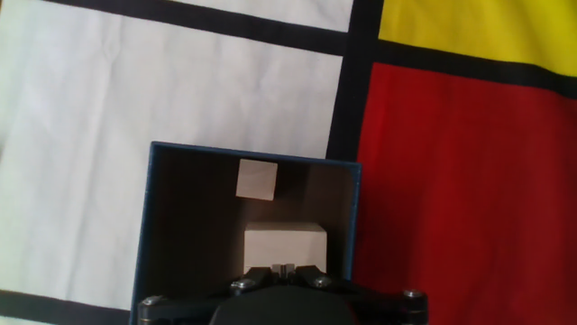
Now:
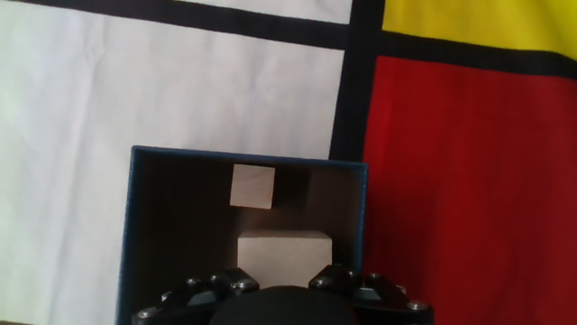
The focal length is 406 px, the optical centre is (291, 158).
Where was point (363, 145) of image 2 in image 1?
[358, 145]
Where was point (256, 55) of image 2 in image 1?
[262, 58]
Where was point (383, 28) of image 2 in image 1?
[379, 37]
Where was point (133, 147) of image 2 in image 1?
[152, 143]
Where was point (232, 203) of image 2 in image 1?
[237, 194]
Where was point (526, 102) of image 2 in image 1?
[506, 110]
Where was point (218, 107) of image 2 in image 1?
[226, 106]
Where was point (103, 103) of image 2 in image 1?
[119, 98]
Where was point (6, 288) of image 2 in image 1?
[28, 266]
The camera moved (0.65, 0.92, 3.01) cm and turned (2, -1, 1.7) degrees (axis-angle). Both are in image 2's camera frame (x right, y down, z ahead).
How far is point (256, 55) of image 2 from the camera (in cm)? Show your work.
In image 1: (262, 58)
Lens distortion: small
Corrected for the turn = (262, 58) rotated by (-2, 1, -1.7) degrees = (267, 74)
Parallax in y = 74 - 55 = 19 px
Pixels from centre = 74 - 158 = -84 px
Depth = (focal length * move down - pixels from centre * move ahead) / parallax = (406 * 0.92 - (-84) * 3.01) / 19 = (373.52 - (-252.84)) / 19 = 626.36 / 19 = 33.0 cm
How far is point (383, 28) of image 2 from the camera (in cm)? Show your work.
In image 1: (379, 37)
Lens distortion: small
Corrected for the turn = (379, 37) rotated by (-2, 1, -1.7) degrees = (382, 49)
Parallax in y = 49 - 28 = 21 px
Pixels from centre = 49 - 158 = -109 px
Depth = (focal length * move down - pixels from centre * move ahead) / parallax = (406 * 0.92 - (-109) * 3.01) / 21 = (373.52 - (-328.09)) / 21 = 701.61 / 21 = 33.4 cm
